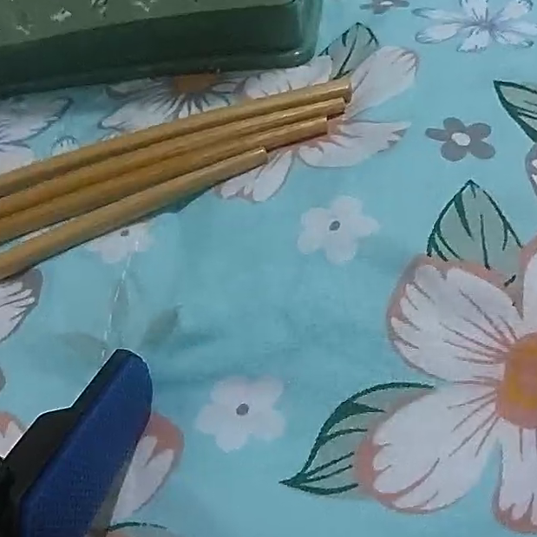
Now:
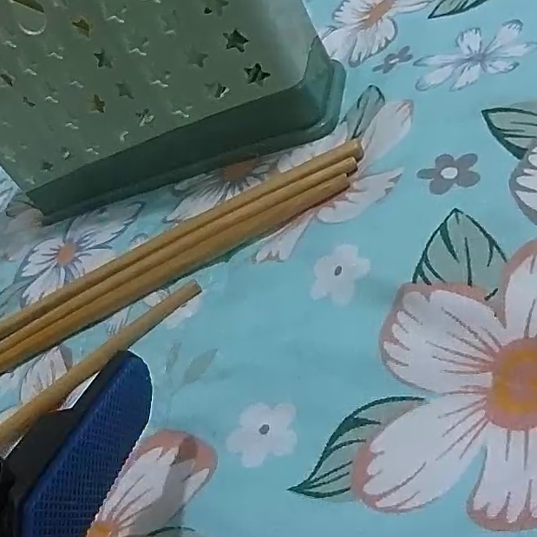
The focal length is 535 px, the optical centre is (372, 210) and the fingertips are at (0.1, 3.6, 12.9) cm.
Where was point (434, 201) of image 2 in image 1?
[446, 167]
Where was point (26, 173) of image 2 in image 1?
out of view
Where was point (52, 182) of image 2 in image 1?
out of view
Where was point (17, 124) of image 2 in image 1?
out of view
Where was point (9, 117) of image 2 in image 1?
out of view
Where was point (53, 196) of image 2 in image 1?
out of view
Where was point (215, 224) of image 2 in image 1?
[173, 143]
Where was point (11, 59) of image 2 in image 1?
out of view
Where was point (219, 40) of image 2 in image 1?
out of view
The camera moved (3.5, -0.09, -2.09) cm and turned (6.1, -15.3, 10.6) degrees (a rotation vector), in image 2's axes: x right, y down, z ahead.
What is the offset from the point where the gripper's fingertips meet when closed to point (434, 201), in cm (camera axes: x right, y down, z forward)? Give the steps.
Match in image 1: (446, 167)
Lens distortion: small
Corrected for the turn = (446, 167) rotated by (-6.1, 15.3, -10.6) degrees = (595, 195)
Disparity in x = 595 − 434 = 161 px
Pixels from centre = 595 − 372 = 223 px
Depth = (focal length × move right − pixels from centre × move ahead) / disparity = (535 × 3.5 − 223 × (-2.09)) / 161 = (1872.5 − (-466.07)) / 161 = 2338.57 / 161 = 14.5 cm
Right of the camera = (x − centre x) × depth / focal length = (434 − 372) × 14.5 / 535 = 1.7 cm
Down from the camera = (y − centre y) × depth / focal length = (201 − 210) × 14.5 / 535 = -0.2 cm
Offset = (right, down, depth) − fingertips = (1.7, -0.2, 14.5) − (0.1, 3.6, 12.9) = (1.6, -3.8, 1.6) cm
Between the fingers? no
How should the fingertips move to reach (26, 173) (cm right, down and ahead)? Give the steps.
Match in image 1: out of view, so can't triangulate
Depth by eye ≈ 23.5 cm
Right of the camera ≈ -17.9 cm
Down from the camera ≈ -1.9 cm
Offset = (right, down, depth) − fingertips = (-17.9, -1.9, 23.5) − (0.1, 3.6, 12.9) = (-18.0, -5.5, 10.6) cm
Between the fingers? no
